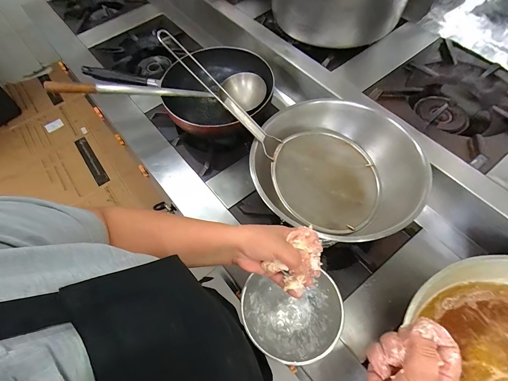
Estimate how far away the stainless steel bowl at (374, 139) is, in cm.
54.4
